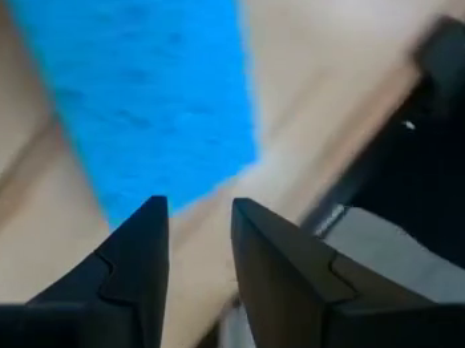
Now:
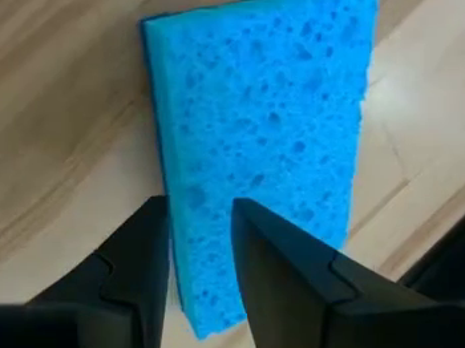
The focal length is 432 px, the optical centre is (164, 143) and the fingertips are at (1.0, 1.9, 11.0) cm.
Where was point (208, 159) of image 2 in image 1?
[80, 59]
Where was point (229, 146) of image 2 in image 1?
[100, 45]
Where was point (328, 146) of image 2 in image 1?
[213, 38]
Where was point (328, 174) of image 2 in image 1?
[222, 66]
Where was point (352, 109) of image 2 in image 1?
out of view
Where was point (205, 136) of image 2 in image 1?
[70, 35]
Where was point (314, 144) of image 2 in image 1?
[196, 36]
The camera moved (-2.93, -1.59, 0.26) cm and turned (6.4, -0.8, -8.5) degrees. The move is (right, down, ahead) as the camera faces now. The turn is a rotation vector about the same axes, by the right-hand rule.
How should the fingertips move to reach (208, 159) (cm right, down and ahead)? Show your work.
In image 1: (80, 59)
Lens distortion: small
With the camera's turn undone = (80, 59) rotated by (-6.4, 0.8, 8.5) degrees = (97, 97)
Shift in x = 97 − 208 = -111 px
Pixels from centre = 97 − 164 = -67 px
Depth = (focal length × move right − pixels from centre × move ahead) / shift = (432 × (-2.93) − (-67) × 0.26) / (-111) = (-1265.76 − (-17.42)) / (-111) = -1248.34 / (-111) = 11.2 cm
Right of the camera = (x − centre x) × depth / focal length = (208 − 164) × 11.2 / 432 = 1.1 cm
Down from the camera = (y − centre y) × depth / focal length = (159 − 143) × 11.2 / 432 = 0.4 cm
From the fingertips = (right, down, depth) − fingertips = (1.1, 0.4, 11.2) − (1.0, 1.9, 11.0) = (0.1, -1.5, 0.2) cm
Between the fingers? maybe
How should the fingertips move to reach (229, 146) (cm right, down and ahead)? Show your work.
In image 1: (100, 45)
Lens distortion: small
With the camera's turn undone = (100, 45) rotated by (-6.4, 0.8, 8.5) degrees = (119, 87)
Shift in x = 119 − 229 = -110 px
Pixels from centre = 119 − 164 = -45 px
Depth = (focal length × move right − pixels from centre × move ahead) / shift = (432 × (-2.93) − (-45) × 0.26) / (-110) = (-1265.76 − (-11.7)) / (-110) = -1254.06 / (-110) = 11.4 cm
Right of the camera = (x − centre x) × depth / focal length = (229 − 164) × 11.4 / 432 = 1.7 cm
Down from the camera = (y − centre y) × depth / focal length = (146 − 143) × 11.4 / 432 = 0.1 cm
From the fingertips = (right, down, depth) − fingertips = (1.7, 0.1, 11.4) − (1.0, 1.9, 11.0) = (0.7, -1.8, 0.4) cm
Between the fingers? maybe
